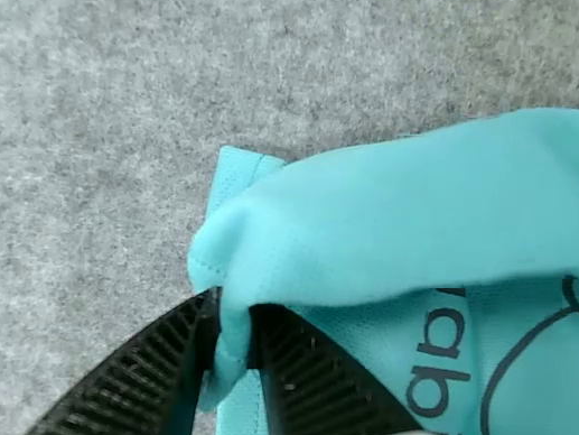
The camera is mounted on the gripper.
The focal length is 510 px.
[request] Is the spot at <356, 79> at less than 200 mm from the camera? (Y/N)
[reply] Y
[request] Tell me the distance from the camera to the spot at <59, 142>. Measure in millimetres.
[reply] 140 mm
[request] Estimate the distance between the camera and the teal shirt at pixel <411, 214>. Measure in millimetres.
[reply] 125 mm
[request] Please report the distance between the lens and the spot at <106, 377>. Measure in millimetres.
[reply] 93 mm
